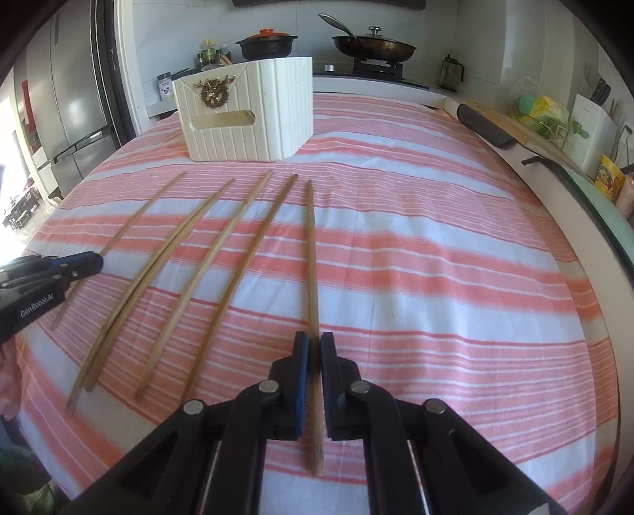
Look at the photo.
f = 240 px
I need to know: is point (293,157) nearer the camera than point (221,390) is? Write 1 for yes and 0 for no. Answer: 0
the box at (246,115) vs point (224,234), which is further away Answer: box at (246,115)
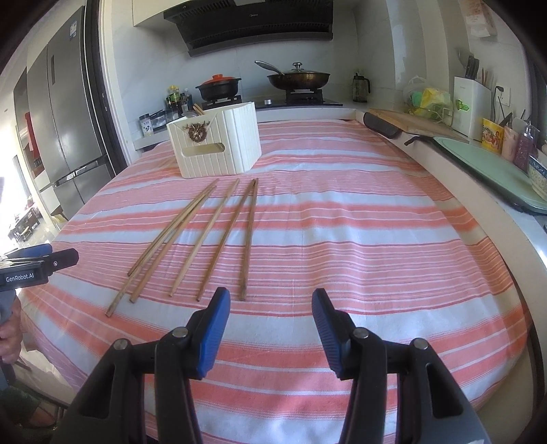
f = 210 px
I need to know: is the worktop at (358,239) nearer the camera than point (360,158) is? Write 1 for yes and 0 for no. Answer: 1
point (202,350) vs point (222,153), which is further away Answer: point (222,153)
